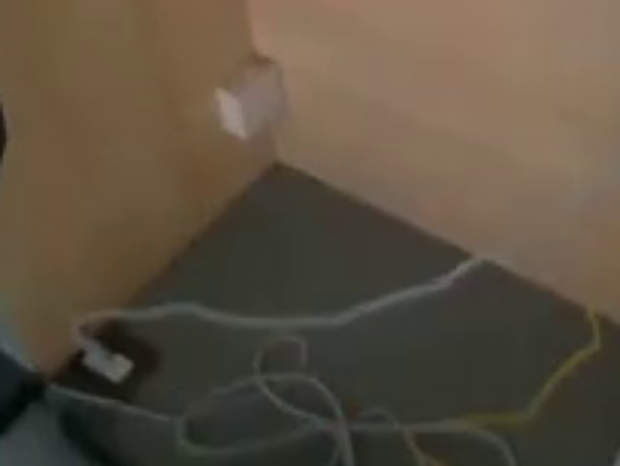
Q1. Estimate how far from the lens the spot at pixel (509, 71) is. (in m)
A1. 1.037 m

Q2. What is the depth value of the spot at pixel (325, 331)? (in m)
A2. 1.269 m

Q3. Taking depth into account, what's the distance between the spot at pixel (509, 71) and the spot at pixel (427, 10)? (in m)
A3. 0.109 m

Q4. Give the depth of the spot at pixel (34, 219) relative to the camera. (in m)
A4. 1.131 m

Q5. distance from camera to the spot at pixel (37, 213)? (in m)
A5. 1.130 m

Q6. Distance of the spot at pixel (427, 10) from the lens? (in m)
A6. 1.050 m

